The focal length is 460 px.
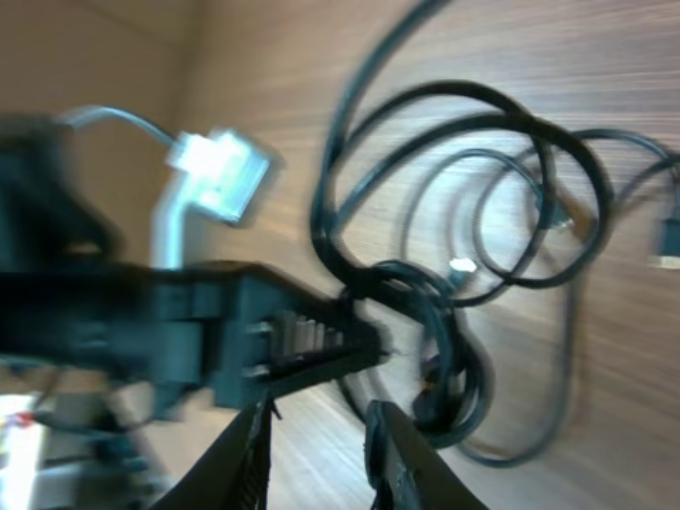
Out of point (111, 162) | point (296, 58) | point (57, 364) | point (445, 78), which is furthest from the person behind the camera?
point (111, 162)

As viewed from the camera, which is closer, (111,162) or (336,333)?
(336,333)

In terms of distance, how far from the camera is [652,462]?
0.262m

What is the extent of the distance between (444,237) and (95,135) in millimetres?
673

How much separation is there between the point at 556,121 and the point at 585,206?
65mm

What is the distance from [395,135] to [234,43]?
390 millimetres

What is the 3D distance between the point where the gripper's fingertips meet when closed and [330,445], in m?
0.380

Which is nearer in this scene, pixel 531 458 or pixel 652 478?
pixel 652 478

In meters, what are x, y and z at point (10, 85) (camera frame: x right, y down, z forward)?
(-0.515, -0.265, 0.693)

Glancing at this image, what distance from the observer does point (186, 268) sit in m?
0.210

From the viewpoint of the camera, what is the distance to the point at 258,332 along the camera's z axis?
211 millimetres

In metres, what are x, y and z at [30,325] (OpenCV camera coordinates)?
(-0.145, 0.033, 0.209)

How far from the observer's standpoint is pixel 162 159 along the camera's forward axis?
2.761 ft

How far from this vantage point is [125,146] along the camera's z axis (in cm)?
80.8

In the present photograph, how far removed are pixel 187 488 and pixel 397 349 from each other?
0.351 metres

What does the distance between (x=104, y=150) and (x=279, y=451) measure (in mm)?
602

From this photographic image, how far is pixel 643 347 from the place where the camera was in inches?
10.67

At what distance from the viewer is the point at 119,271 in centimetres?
21.8

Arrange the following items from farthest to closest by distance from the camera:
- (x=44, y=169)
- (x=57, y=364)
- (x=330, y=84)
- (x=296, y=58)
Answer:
(x=296, y=58) → (x=330, y=84) → (x=57, y=364) → (x=44, y=169)

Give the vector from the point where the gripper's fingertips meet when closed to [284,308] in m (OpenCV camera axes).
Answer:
(-0.023, -0.010, 0.119)

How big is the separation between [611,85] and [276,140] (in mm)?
373

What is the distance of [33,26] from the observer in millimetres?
695

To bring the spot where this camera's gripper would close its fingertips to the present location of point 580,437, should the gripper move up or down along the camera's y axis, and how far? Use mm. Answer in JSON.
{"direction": "down", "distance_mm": 79}

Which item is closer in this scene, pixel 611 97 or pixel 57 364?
pixel 57 364

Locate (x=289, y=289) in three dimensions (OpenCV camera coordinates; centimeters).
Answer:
(-2.5, 1.7, 22.4)

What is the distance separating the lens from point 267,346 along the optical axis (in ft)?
0.705

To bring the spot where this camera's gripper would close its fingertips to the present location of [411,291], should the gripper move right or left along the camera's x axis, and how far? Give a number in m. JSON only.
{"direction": "right", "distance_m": 0.038}
